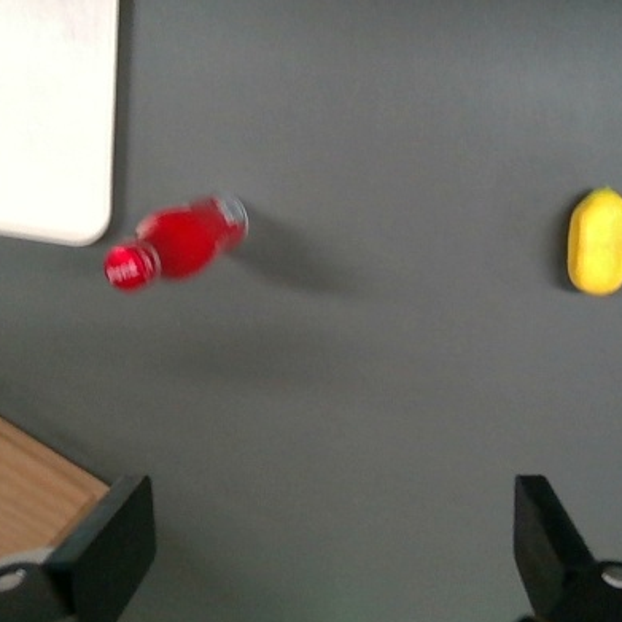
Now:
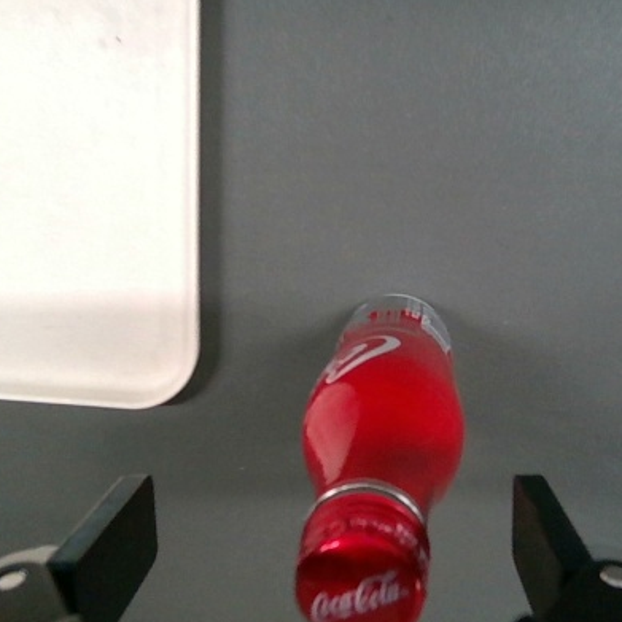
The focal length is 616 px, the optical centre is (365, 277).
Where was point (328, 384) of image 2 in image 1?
[150, 220]
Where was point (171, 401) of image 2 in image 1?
[93, 244]
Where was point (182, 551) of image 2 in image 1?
[100, 330]
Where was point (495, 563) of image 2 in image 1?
[273, 350]
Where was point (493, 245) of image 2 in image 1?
[275, 170]
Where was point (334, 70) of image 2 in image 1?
[192, 64]
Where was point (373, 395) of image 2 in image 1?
[162, 222]
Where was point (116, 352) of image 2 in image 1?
[67, 212]
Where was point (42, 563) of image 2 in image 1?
on the gripper
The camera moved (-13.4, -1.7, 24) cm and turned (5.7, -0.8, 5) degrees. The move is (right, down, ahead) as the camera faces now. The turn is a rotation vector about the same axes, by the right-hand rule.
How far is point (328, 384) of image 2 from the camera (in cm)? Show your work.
Match in image 1: (150, 220)
Lens distortion: small
Corrected for the turn = (150, 220) rotated by (-5.7, 0.8, -5) degrees = (159, 300)
Shift in x = 159 − 328 = -169 px
Pixels from centre = 159 − 365 = -206 px
Depth = (focal length × move right − pixels from centre × move ahead) ÷ shift = (616 × (-13.4) − (-206) × 24) ÷ (-169) = (-8254.4 − (-4944)) ÷ (-169) = -3310.4 ÷ (-169) = 19.6 cm
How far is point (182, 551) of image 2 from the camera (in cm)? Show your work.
Match in image 1: (100, 330)
Lens distortion: small
Corrected for the turn = (100, 330) rotated by (-5.7, 0.8, -5) degrees = (114, 415)
Shift in y = 415 − 551 = -136 px
Pixels from centre = 415 − 277 = 138 px
Depth = (focal length × move down − pixels from centre × move ahead) ÷ shift = (616 × (-1.7) − 138 × 24) ÷ (-136) = (-1047.2 − 3312) ÷ (-136) = -4359.2 ÷ (-136) = 32.1 cm
